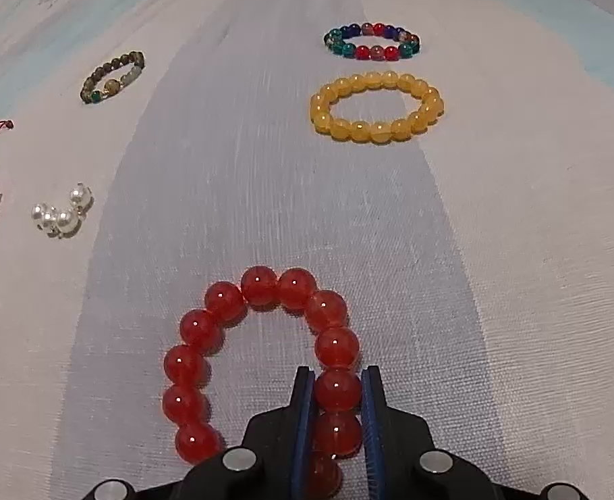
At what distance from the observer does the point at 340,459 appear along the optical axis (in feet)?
0.352

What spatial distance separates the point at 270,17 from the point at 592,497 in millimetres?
390

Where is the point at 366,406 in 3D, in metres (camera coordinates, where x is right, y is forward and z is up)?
(0.015, 0.101, -0.040)

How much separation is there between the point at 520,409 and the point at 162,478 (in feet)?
0.365

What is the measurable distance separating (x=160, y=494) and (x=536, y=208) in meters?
0.166

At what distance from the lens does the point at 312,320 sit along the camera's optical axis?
13.2cm

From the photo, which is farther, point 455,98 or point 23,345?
point 455,98

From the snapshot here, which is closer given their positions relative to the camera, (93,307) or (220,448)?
(220,448)

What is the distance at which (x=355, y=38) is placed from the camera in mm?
278

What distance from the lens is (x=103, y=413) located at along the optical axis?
0.122 meters

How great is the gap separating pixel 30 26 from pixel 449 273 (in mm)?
880

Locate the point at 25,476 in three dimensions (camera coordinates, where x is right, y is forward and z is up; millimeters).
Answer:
(-103, 107, -77)

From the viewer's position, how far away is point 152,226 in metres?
0.172

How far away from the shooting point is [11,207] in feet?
0.651

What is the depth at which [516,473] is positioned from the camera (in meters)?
0.095

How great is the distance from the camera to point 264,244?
0.519 ft

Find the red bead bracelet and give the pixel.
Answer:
(257, 359)

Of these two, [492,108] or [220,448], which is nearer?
[220,448]
